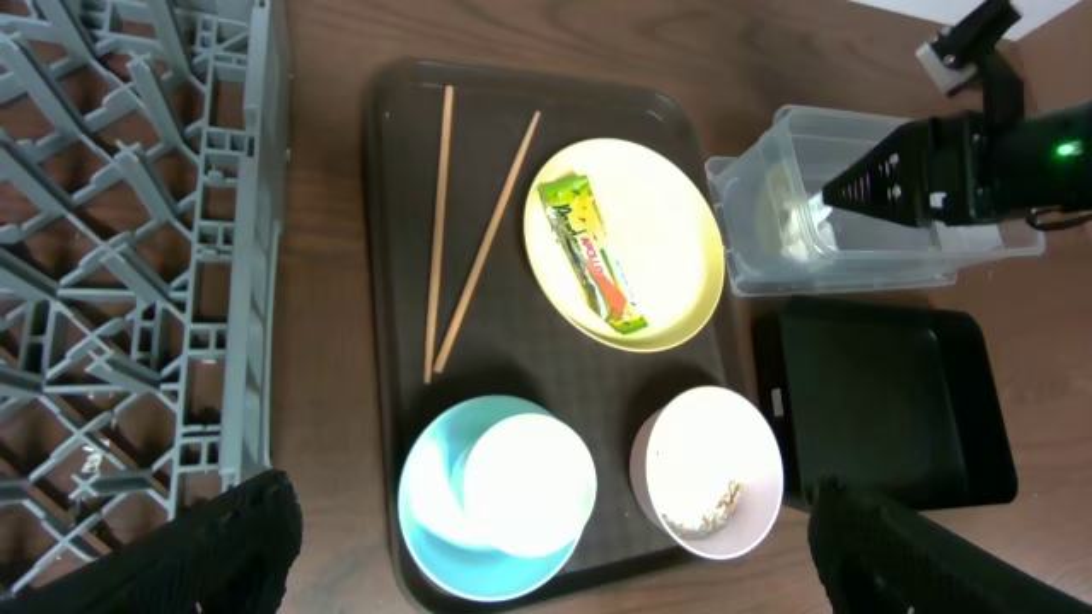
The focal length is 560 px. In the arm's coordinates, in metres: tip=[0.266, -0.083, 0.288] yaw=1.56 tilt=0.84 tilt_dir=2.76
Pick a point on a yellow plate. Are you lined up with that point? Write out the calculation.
Yellow plate: at (666, 241)
Going straight down, the gripper lands at: (375, 489)
Error right in the picture ≈ 0.228 m
Error up in the picture ≈ 0.211 m
Picture right, in the arm's axes = (cos(yaw), sin(yaw)) = (cos(1.56), sin(1.56)) = (0.011, 1.000)
Picture up, in the arm's axes = (-sin(yaw), cos(yaw)) = (-1.000, 0.011)
Move = error right × picture right + error up × picture up = 0.228 × (0.011, 1.000) + 0.211 × (-1.000, 0.011) = (-0.208, 0.230) m
New position = tip + move = (0.266, -0.083) + (-0.208, 0.230) = (0.058, 0.147) m
Length of the move = √((-0.208)² + 0.230²) = 0.310 m
Lined up (within 0.02 m)? 0.310 ≥ 0.02, so no
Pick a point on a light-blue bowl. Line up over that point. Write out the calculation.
Light-blue bowl: at (471, 570)
Going straight down, the gripper lands at: (375, 489)
Error right in the picture ≈ 0.061 m
Error up in the picture ≈ -0.047 m
Picture right, in the arm's axes = (cos(yaw), sin(yaw)) = (cos(1.56), sin(1.56)) = (0.011, 1.000)
Picture up, in the arm's axes = (-sin(yaw), cos(yaw)) = (-1.000, 0.011)
Move = error right × picture right + error up × picture up = 0.061 × (0.011, 1.000) + (-0.047) × (-1.000, 0.011) = (0.048, 0.060) m
New position = tip + move = (0.266, -0.083) + (0.048, 0.060) = (0.314, -0.023) m
Length of the move = √(0.048² + 0.060²) = 0.077 m
Lined up before moving (within 0.02 m)? 0.077 ≥ 0.02, so no
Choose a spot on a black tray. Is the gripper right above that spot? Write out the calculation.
Black tray: at (524, 357)
Going straight down, the gripper lands at: (375, 489)
Error right in the picture ≈ 0.099 m
Error up in the picture ≈ 0.096 m
Picture right, in the arm's axes = (cos(yaw), sin(yaw)) = (cos(1.56), sin(1.56)) = (0.011, 1.000)
Picture up, in the arm's axes = (-sin(yaw), cos(yaw)) = (-1.000, 0.011)
Move = error right × picture right + error up × picture up = 0.099 × (0.011, 1.000) + 0.096 × (-1.000, 0.011) = (-0.095, 0.100) m
New position = tip + move = (0.266, -0.083) + (-0.095, 0.100) = (0.171, 0.017) m
Length of the move = √((-0.095)² + 0.100²) = 0.138 m
Lined up (within 0.02 m)? 0.138 ≥ 0.02, so no
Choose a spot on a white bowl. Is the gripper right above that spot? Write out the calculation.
White bowl: at (707, 444)
Going straight down, the gripper lands at: (375, 489)
Error right in the picture ≈ 0.249 m
Error up in the picture ≈ 0.036 m
Picture right, in the arm's axes = (cos(yaw), sin(yaw)) = (cos(1.56), sin(1.56)) = (0.011, 1.000)
Picture up, in the arm's axes = (-sin(yaw), cos(yaw)) = (-1.000, 0.011)
Move = error right × picture right + error up × picture up = 0.249 × (0.011, 1.000) + 0.036 × (-1.000, 0.011) = (-0.033, 0.249) m
New position = tip + move = (0.266, -0.083) + (-0.033, 0.249) = (0.233, 0.166) m
Length of the move = √((-0.033)² + 0.249²) = 0.251 m
Lined up (within 0.02 m)? 0.251 ≥ 0.02, so no
